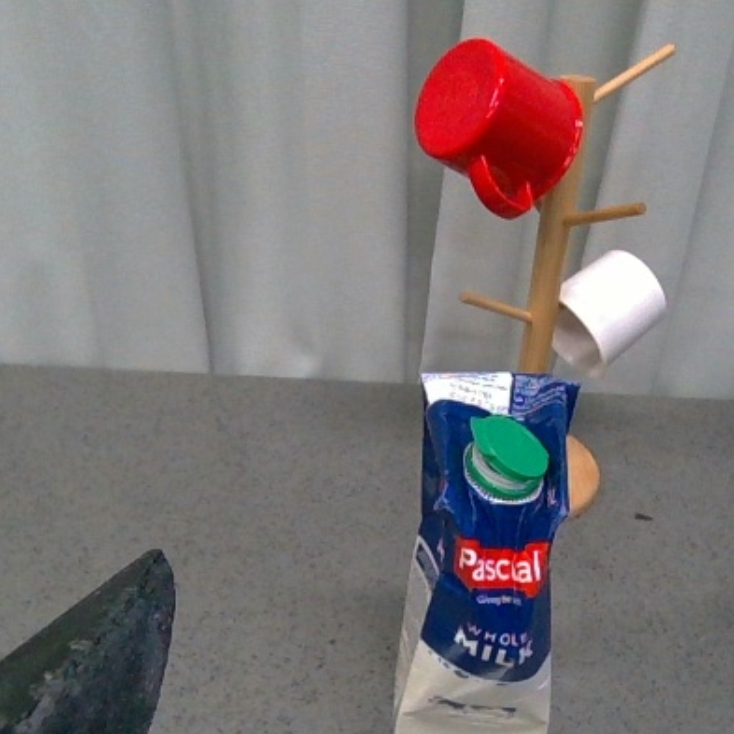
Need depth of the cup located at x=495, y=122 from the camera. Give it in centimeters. 38.4 centimeters
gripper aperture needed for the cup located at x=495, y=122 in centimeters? 9.1 centimeters
